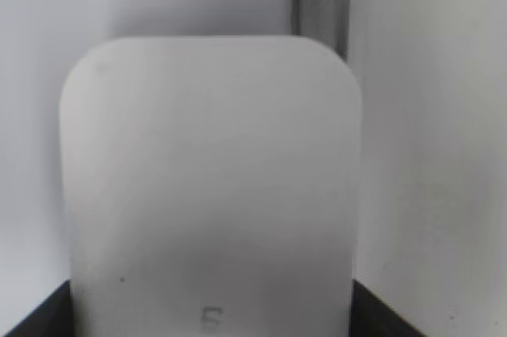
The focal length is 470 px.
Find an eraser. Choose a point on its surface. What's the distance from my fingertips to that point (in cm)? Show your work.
Where the fingertips would meet: at (209, 310), depth ≈ 12.1 cm
Eraser: at (207, 170), depth ≈ 9.8 cm
Forward = object depth - fingertip depth = 9.8 - 12.1 = -2.3 cm
Right of the fingertips ≈ 0.0 cm
Down from the fingertips ≈ -3.4 cm
Straight-line distance = √(forward² + right² + down²) = √((-2.3)² + 0.0² + (-3.4)²) = 4.1 cm
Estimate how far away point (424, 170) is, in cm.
14.8
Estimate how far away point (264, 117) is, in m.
0.10
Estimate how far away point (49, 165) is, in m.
0.15
